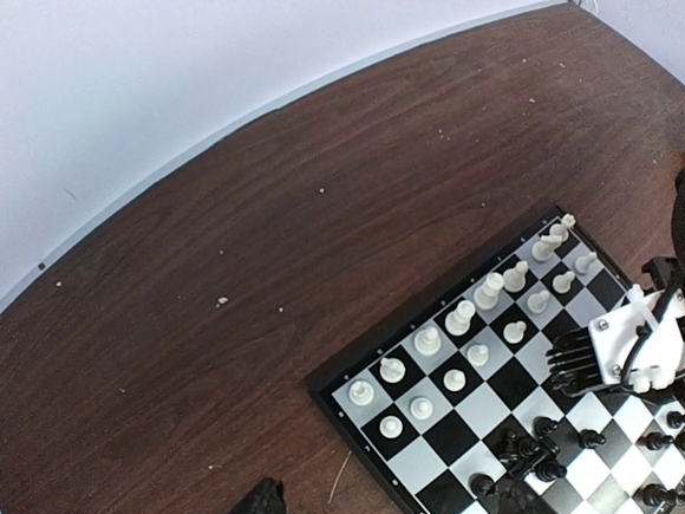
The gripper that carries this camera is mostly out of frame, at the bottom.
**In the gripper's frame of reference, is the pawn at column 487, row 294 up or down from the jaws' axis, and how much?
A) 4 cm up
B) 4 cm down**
B

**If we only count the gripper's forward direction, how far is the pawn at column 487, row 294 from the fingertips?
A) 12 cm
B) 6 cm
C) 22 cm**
C

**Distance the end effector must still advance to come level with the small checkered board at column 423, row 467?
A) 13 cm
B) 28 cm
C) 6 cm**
A

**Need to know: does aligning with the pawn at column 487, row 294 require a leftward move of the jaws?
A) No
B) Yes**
A

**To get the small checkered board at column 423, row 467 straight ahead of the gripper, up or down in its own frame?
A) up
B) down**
B

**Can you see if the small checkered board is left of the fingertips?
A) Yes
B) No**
B

